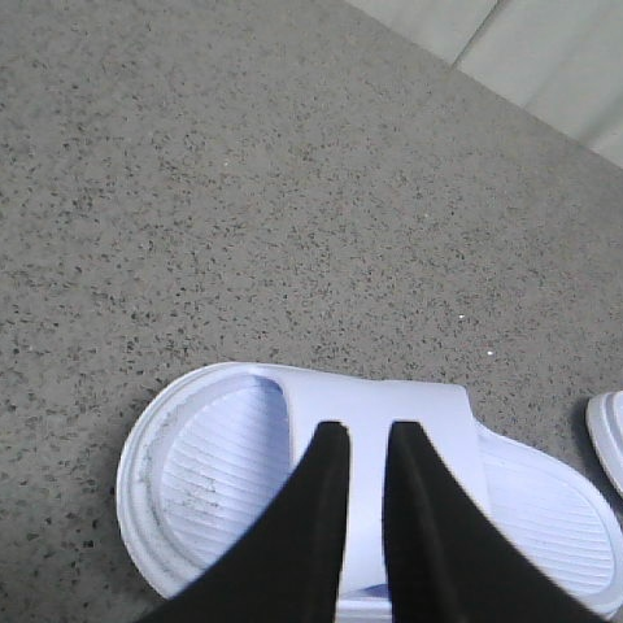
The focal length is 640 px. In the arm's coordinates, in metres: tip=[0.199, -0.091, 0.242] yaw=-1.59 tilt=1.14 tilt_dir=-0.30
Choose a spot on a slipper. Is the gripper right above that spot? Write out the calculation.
Slipper: at (210, 451)
Spot straight below the gripper: (132, 620)
Gap right in the image ≈ 0.009 m
Gap up in the image ≈ 0.052 m
Image right, in the arm's axes = (cos(yaw), sin(yaw)) = (cos(-1.59), sin(-1.59)) = (-0.019, -1.000)
Image up, in the arm's axes = (-sin(yaw), cos(yaw)) = (1.000, -0.019)
Move = gap right × image right + gap up × image up = 0.009 × (-0.019, -1.000) + 0.052 × (1.000, -0.019) = (0.052, -0.010) m
Goal = tip + move = (0.199, -0.091) + (0.052, -0.010) = (0.251, -0.101) m
Length of the move = √(0.052² + (-0.010)²) = 0.053 m
Lined up (within 0.02 m)? 0.053 ≥ 0.02, so no
